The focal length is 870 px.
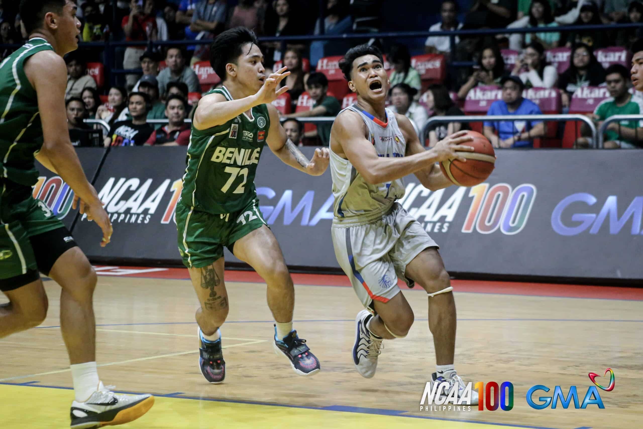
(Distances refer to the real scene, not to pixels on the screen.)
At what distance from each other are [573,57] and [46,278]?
7.62 m

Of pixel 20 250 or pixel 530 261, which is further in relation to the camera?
pixel 530 261

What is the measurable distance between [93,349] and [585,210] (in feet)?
21.8

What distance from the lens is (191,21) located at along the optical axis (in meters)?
16.1

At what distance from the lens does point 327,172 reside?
10812 mm

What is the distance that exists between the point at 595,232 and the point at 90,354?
665 cm

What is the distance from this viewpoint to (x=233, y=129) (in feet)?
17.5

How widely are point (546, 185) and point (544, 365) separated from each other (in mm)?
4417

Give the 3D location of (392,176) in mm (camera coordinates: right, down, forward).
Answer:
(391, -206, 4742)

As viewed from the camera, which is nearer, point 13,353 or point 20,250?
point 20,250

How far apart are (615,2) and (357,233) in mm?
8833

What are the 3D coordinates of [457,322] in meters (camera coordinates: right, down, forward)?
(1.19, 0.94, 7.57)

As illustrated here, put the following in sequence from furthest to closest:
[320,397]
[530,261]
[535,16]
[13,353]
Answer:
[535,16]
[530,261]
[13,353]
[320,397]

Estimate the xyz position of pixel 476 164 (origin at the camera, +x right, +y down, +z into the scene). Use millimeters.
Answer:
(824, -265, 4602)

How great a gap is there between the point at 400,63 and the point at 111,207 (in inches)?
179

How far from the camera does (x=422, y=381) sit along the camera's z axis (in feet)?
17.4

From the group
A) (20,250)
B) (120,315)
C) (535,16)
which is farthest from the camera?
(535,16)

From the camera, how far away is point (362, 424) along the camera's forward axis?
14.0 ft

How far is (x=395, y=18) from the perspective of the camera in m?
15.4

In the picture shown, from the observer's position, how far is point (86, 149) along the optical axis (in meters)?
12.5

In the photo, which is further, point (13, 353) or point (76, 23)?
point (13, 353)

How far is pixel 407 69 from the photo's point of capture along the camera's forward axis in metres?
12.5

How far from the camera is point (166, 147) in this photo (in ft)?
38.7
